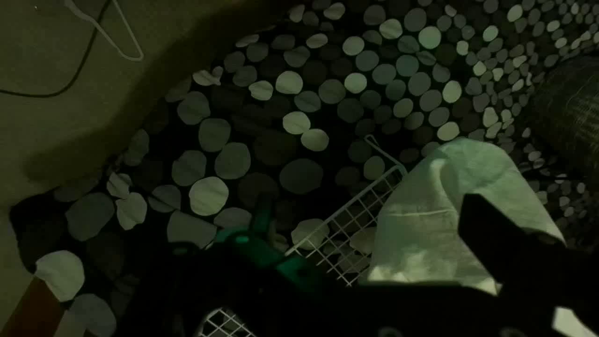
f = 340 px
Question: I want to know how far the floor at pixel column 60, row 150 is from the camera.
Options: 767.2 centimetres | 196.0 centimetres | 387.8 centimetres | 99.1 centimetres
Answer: 99.1 centimetres

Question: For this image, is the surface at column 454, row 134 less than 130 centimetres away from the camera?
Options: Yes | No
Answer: Yes

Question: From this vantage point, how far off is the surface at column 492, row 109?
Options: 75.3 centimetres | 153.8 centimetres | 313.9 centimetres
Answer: 75.3 centimetres

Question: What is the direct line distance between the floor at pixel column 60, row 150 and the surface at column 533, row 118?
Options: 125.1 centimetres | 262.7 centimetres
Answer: 125.1 centimetres

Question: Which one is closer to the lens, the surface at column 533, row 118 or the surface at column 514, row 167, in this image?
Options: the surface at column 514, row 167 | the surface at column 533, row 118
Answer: the surface at column 514, row 167

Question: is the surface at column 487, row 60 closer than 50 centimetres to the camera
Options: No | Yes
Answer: No

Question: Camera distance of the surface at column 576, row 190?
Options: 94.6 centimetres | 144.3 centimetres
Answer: 94.6 centimetres

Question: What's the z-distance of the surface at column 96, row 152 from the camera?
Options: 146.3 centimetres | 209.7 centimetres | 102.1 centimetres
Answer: 102.1 centimetres

